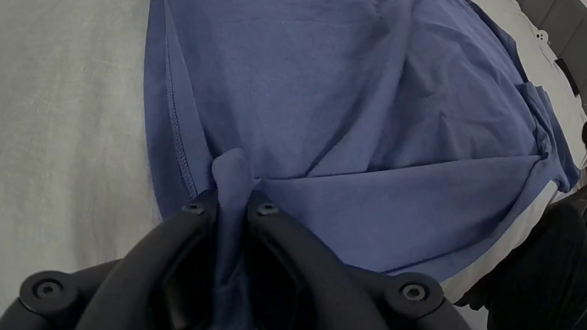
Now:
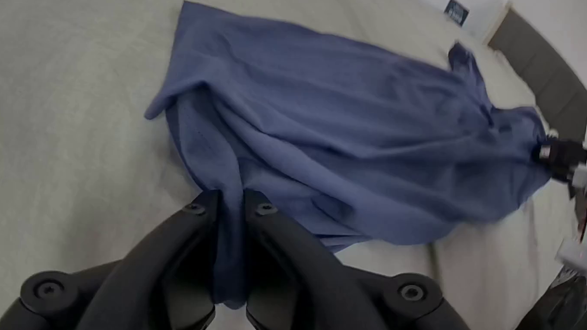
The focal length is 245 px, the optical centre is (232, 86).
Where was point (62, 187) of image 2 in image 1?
[79, 65]
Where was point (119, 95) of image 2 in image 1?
[115, 8]
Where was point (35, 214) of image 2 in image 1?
[59, 87]
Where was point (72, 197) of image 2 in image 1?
[87, 68]
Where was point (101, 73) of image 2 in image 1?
[99, 0]
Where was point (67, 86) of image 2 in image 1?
[75, 13]
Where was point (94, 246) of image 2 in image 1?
[104, 92]
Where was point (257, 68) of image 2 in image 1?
out of view
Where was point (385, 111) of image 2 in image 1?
out of view
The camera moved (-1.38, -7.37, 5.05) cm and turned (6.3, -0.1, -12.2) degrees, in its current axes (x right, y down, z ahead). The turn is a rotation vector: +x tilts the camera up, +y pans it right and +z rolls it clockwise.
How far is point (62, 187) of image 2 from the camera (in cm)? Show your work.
In image 1: (79, 65)
Lens distortion: too large to triangulate
Depth ≈ 10.1 cm
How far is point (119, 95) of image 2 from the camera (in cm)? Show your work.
In image 1: (115, 8)
Lens distortion: too large to triangulate
Depth ≈ 15.1 cm
